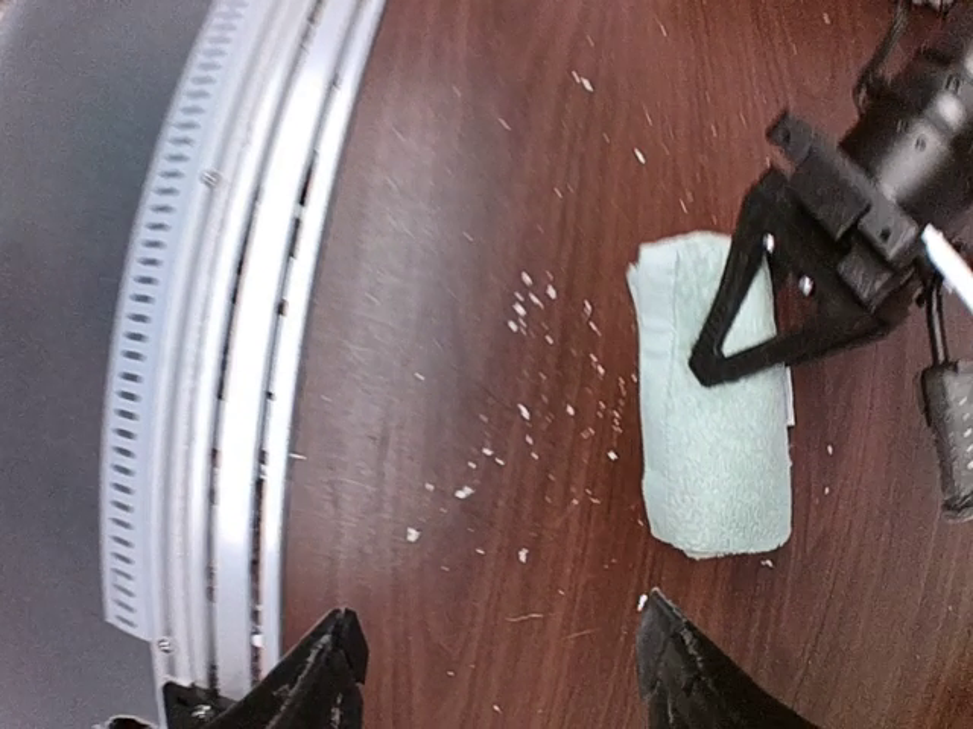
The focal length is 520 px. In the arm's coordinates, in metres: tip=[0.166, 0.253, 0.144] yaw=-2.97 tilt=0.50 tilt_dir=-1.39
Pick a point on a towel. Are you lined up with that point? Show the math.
Towel: pixel (715, 441)
Where the gripper would land: (504, 505)
Error right in the picture ≈ 0.082 m
Error up in the picture ≈ 0.030 m
Picture right, in the arm's axes = (cos(yaw), sin(yaw)) = (cos(-2.97), sin(-2.97)) = (-0.985, -0.171)
Picture up, in the arm's axes = (-sin(yaw), cos(yaw)) = (0.171, -0.985)
Move = error right × picture right + error up × picture up = 0.082 × (-0.985, -0.171) + 0.030 × (0.171, -0.985) = (-0.076, -0.044) m
New position = tip + move = (0.166, 0.253) + (-0.076, -0.044) = (0.090, 0.209) m
Distance to move = √((-0.076)² + (-0.044)²) = 0.088 m
Lined up (within 0.02 m)? 0.088 ≥ 0.02, so no
